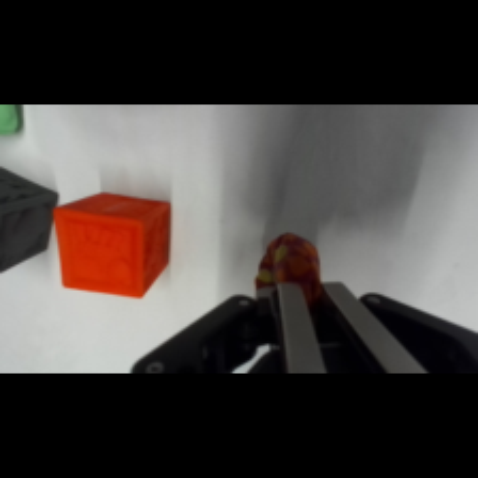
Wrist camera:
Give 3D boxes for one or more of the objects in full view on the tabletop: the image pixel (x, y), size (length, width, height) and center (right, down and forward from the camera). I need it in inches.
- orange cube: [116, 244]; [2.3, 2.2, 1.9]; [-3.3, 0.0, 7.3] in

